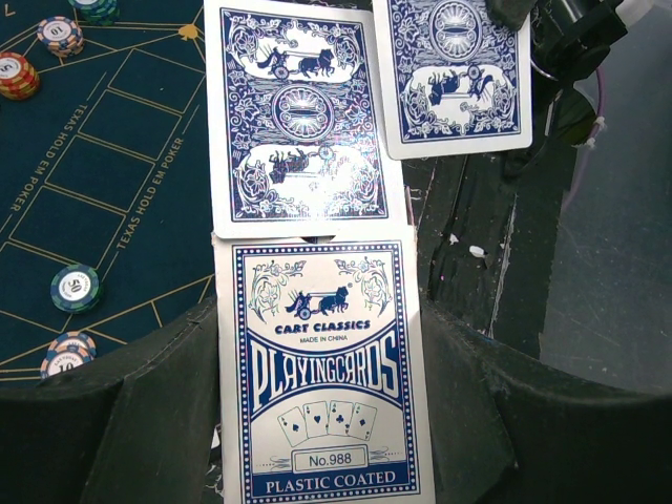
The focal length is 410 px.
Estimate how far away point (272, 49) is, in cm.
14.3
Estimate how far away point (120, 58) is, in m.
0.46
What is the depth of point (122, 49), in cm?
46.0
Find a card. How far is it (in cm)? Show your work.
Pixel: (456, 76)
Opposite edges: (381, 80), (530, 67)
Apparent size = √((530 - 381)² + (80 - 67)²) = 150 px
True size ≈ 5.3 cm
Depth = focal length × true size / apparent size = 410 × 5.3 / 150 = 14.5 cm
